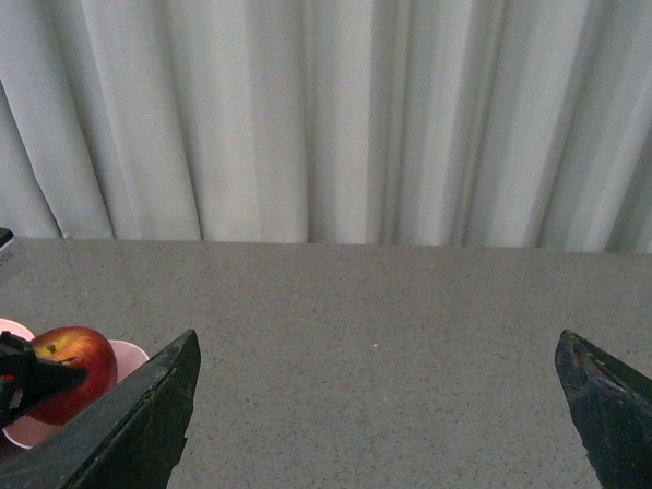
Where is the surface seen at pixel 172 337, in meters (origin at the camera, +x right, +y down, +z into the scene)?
(-0.182, 0.111, 0.517)

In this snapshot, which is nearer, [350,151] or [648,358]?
[648,358]

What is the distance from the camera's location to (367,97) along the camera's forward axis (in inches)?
23.16

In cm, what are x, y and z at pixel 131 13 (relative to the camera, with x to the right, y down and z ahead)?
(-23.7, -28.2, 53.0)

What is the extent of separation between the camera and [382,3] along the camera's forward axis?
0.54 meters

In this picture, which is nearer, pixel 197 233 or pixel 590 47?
pixel 590 47

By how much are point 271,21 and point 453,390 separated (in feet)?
1.58

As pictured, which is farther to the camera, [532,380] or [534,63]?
[534,63]

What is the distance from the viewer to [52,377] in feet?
1.09

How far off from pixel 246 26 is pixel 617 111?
0.52 m

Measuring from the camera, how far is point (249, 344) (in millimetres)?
505

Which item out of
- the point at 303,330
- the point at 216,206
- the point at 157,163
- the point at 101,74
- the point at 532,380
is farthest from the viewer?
the point at 216,206

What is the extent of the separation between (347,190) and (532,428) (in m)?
0.40

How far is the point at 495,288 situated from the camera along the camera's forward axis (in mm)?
596

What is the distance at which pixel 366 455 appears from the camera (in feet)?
1.26

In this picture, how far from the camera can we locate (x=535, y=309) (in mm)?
559

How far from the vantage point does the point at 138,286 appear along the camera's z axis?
606 millimetres

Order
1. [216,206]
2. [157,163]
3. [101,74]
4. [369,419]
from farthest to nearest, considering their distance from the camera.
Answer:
1. [216,206]
2. [157,163]
3. [101,74]
4. [369,419]

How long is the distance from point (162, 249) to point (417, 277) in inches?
15.67

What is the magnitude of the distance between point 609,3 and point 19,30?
2.460ft

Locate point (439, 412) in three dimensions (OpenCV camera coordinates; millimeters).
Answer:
(111, 164, 423)

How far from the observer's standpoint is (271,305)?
566mm

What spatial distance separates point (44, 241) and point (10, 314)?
19.2 cm
